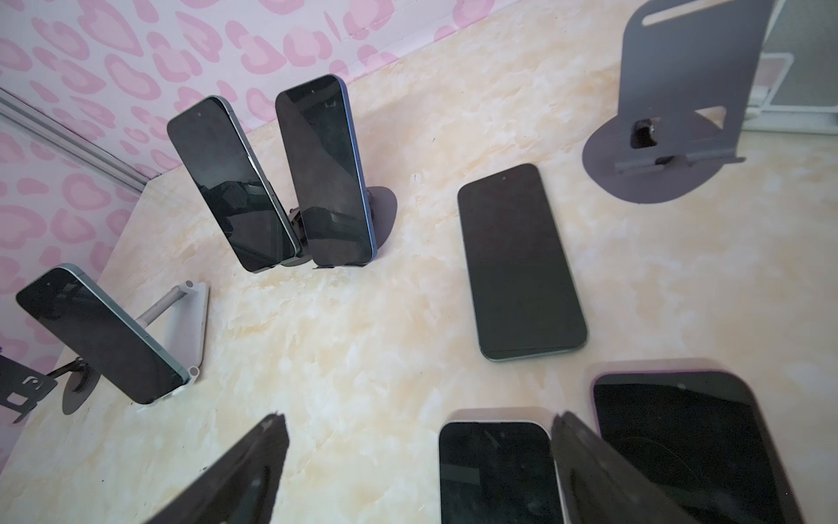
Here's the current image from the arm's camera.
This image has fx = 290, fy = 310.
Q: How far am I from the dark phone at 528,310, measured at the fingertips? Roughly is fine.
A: 14 cm
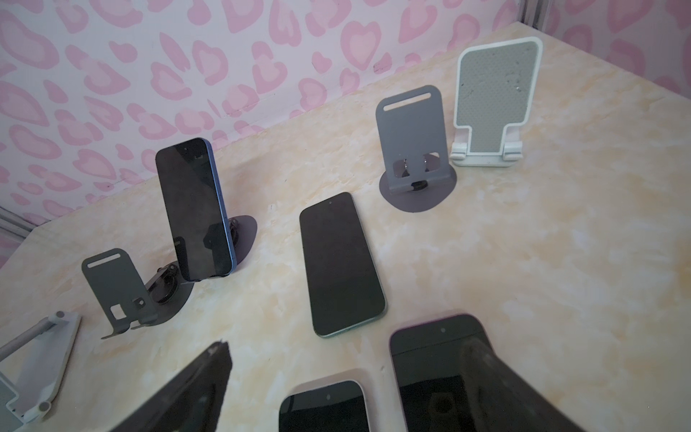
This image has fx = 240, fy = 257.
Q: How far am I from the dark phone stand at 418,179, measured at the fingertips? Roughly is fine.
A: 18 cm
